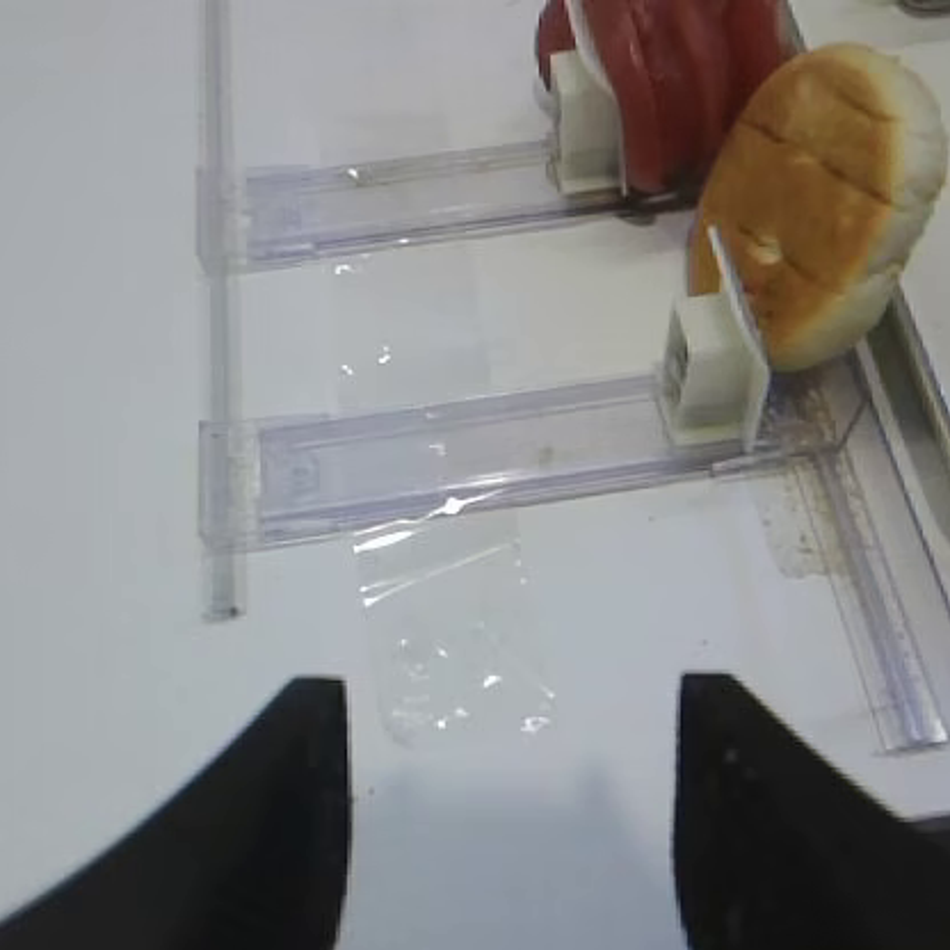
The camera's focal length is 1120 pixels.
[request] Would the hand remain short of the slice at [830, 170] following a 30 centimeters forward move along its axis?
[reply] no
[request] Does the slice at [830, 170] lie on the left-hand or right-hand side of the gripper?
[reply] right
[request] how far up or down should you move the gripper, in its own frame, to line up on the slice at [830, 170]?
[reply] up by 4.3 centimeters
